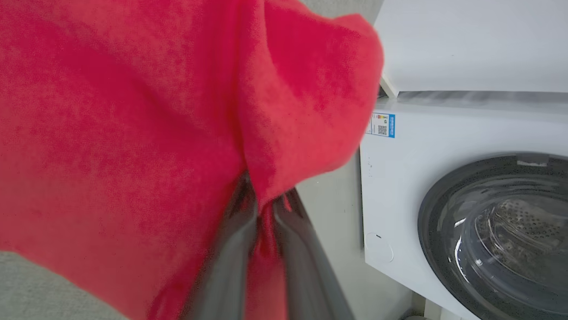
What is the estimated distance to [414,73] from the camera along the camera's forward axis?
2.394ft

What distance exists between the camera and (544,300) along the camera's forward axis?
22.30 inches

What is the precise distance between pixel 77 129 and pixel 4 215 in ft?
0.179

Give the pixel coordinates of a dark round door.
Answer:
(518, 246)

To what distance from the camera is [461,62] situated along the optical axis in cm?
63.4

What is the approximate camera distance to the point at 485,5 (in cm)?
49.0

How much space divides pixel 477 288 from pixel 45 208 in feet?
2.695

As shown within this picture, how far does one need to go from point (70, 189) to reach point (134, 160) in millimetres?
33

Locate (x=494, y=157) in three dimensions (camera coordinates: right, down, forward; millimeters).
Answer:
(389, -5, 511)

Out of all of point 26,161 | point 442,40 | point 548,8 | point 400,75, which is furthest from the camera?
point 400,75

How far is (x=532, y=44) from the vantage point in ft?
1.703

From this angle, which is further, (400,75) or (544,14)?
(400,75)

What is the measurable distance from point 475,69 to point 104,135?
0.761 meters

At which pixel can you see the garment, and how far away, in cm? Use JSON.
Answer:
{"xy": [95, 105], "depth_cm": 11.7}

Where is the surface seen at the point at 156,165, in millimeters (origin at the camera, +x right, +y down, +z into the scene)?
(-61, 3, 123)

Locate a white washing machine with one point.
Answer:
(459, 142)

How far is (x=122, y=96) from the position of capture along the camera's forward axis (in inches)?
4.65

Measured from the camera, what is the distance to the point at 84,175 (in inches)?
4.63

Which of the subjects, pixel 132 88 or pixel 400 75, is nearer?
pixel 132 88

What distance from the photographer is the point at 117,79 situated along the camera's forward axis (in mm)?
116
